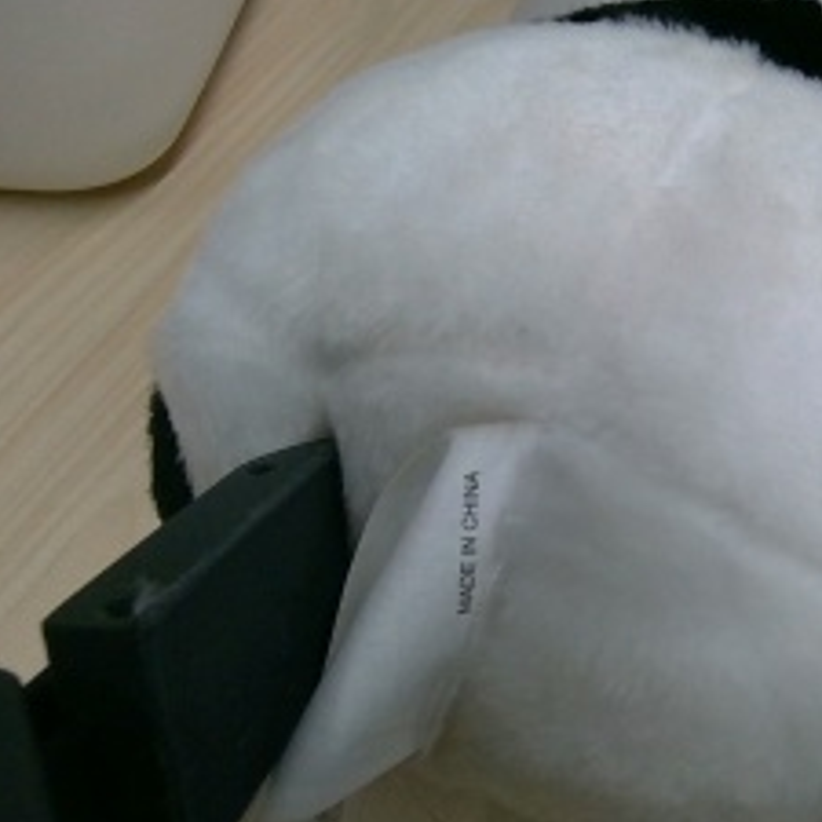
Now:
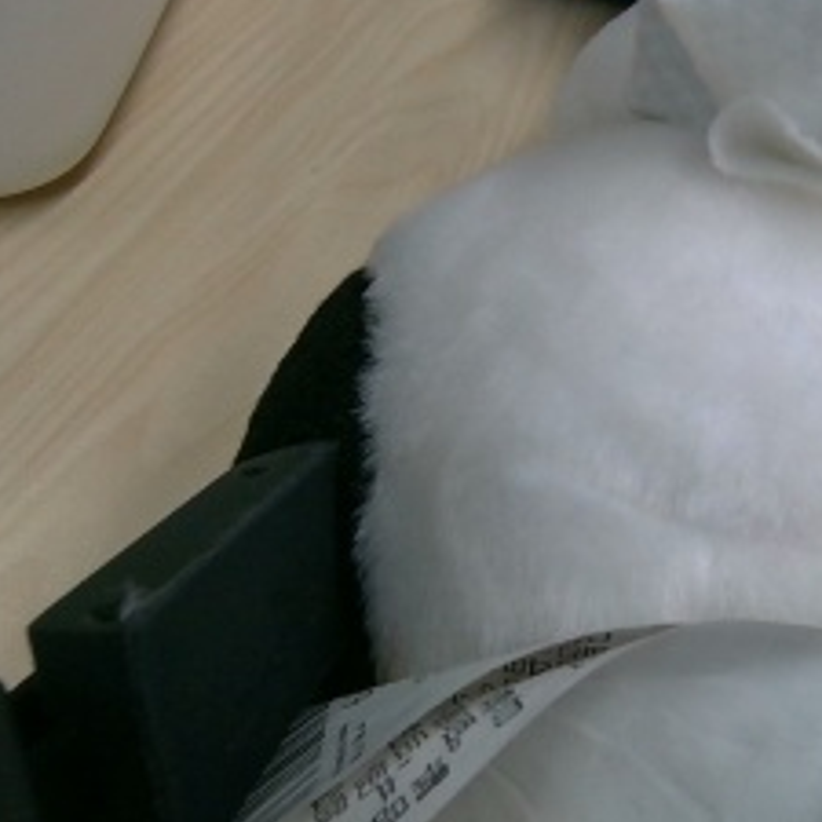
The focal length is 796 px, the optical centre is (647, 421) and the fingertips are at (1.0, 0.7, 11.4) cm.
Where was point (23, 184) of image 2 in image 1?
[113, 174]
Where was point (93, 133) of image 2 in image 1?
[176, 125]
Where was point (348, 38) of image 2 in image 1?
[404, 33]
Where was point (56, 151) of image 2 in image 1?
[142, 142]
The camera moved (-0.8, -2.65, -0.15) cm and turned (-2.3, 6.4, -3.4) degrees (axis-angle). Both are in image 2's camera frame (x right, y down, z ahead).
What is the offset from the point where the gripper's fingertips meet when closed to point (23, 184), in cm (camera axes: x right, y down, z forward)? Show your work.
Same point in image 1: (113, 174)
Lens distortion: small
Without the rotation = (113, 174) rotated by (2.3, -6.4, 3.4) degrees = (-18, 77)
Parallax in y = 77 − 184 = -107 px
Pixels from centre = 77 − 421 = -344 px
Depth = (focal length × move down − pixels from centre × move ahead) / parallax = (796 × (-2.65) − (-344) × (-0.15)) / (-107) = (-2109.4 − 51.6) / (-107) = -2161 / (-107) = 20.2 cm
Right of the camera ≈ -16.0 cm
Down from the camera ≈ -6.1 cm
Offset = (right, down, depth) − fingertips = (-16.0, -6.1, 20.2) − (1.0, 0.7, 11.4) = (-17.0, -6.8, 8.8) cm
Would the fingertips close on that exact spot? no
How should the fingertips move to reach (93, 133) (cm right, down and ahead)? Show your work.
Same point in image 1: (176, 125)
Lens distortion: small
Without the rotation = (176, 125) rotated by (2.3, -6.4, 3.4) degrees = (59, 30)
Parallax in y = 30 − 133 = -103 px
Pixels from centre = 30 − 421 = -391 px
Depth = (focal length × move down − pixels from centre × move ahead) / parallax = (796 × (-2.65) − (-391) × (-0.15)) / (-103) = (-2109.4 − 58.65) / (-103) = -2168.05 / (-103) = 21.0 cm
Right of the camera ≈ -14.8 cm
Down from the camera ≈ -7.7 cm
Offset = (right, down, depth) − fingertips = (-14.8, -7.7, 21.0) − (1.0, 0.7, 11.4) = (-15.8, -8.4, 9.6) cm
Would the fingertips close on that exact spot? no
